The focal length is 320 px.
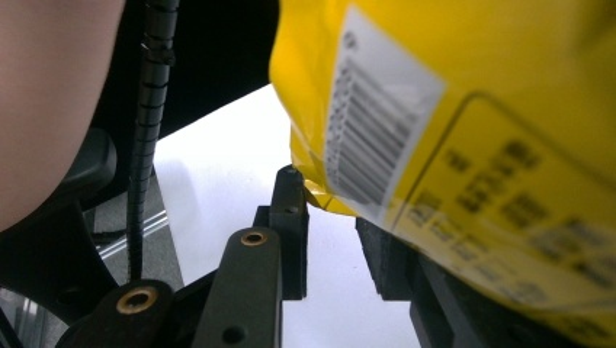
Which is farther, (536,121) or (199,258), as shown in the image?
(199,258)

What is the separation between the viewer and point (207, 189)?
1.045 feet

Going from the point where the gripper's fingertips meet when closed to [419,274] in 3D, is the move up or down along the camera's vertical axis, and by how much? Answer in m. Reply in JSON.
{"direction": "down", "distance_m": 0.018}

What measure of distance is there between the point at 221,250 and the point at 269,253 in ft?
0.683

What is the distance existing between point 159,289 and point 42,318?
1365 millimetres

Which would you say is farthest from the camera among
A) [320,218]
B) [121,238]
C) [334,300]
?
[121,238]

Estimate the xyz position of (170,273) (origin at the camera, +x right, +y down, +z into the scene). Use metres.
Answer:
(-0.450, 0.329, 1.035)

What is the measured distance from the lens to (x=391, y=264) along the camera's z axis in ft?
0.268

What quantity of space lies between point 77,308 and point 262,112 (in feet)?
0.963

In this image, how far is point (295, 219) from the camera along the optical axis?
86 millimetres

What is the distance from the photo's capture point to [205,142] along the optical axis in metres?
0.372

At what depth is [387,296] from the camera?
3.31 inches

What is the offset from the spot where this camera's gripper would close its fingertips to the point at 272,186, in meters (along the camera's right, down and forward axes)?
(-0.042, 0.005, 0.186)

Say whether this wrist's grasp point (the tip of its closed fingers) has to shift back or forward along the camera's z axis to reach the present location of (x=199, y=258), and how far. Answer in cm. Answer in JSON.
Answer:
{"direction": "forward", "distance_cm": 15.3}

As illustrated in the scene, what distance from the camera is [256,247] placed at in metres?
0.074

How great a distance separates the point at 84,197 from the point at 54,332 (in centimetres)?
112.2

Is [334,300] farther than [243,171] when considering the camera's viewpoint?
No

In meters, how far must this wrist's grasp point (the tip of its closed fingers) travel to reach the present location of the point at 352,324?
0.128

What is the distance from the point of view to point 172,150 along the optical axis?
14.95 inches

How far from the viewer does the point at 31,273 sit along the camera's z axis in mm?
291

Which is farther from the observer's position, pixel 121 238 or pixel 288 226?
pixel 121 238

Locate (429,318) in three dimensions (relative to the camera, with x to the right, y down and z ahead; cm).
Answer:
(2.8, 3.3, 7.1)

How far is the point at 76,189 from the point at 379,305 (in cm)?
24.0

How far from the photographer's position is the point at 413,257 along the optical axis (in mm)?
78

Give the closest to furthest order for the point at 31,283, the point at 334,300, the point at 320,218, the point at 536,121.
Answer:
1. the point at 536,121
2. the point at 334,300
3. the point at 320,218
4. the point at 31,283

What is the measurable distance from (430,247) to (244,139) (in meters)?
0.310

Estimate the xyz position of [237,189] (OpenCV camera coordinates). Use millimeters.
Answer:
(-68, 15, 308)
